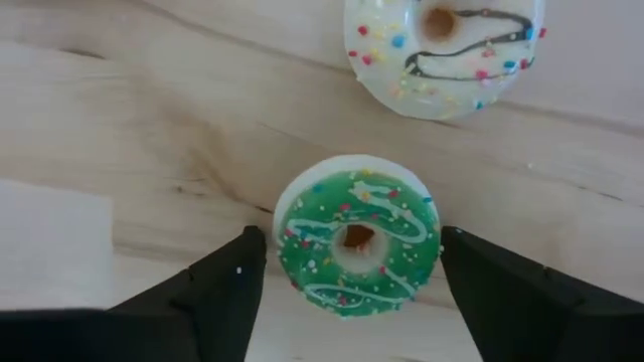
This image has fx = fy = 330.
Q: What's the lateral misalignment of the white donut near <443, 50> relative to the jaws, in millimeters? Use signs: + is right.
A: +20
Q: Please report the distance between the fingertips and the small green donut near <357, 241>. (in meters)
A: 0.010
